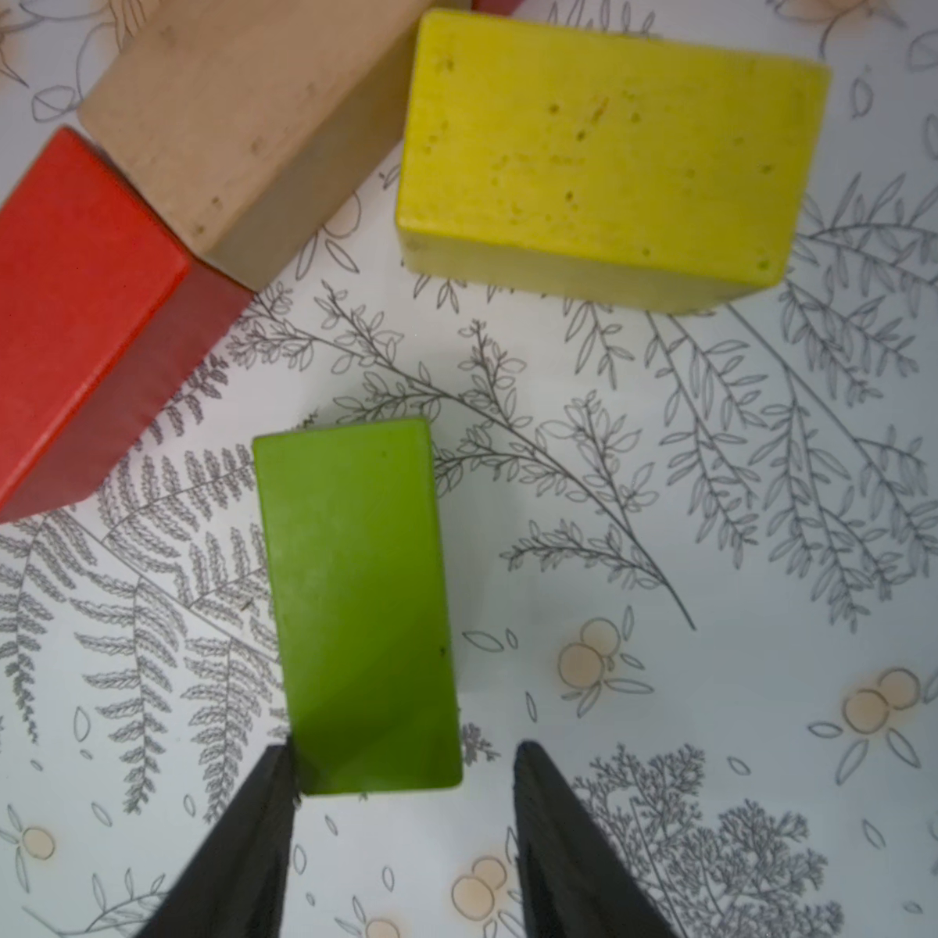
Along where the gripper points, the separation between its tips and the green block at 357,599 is 0.8 centimeters.
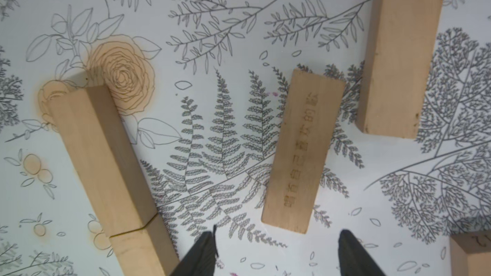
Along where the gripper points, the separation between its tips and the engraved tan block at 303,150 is 3.1 centimeters.
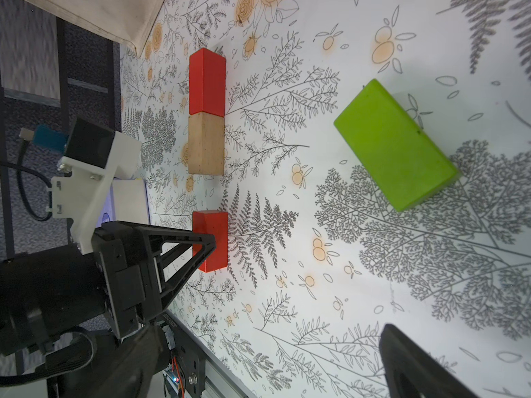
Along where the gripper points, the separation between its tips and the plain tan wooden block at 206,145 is 18.3 centimeters.
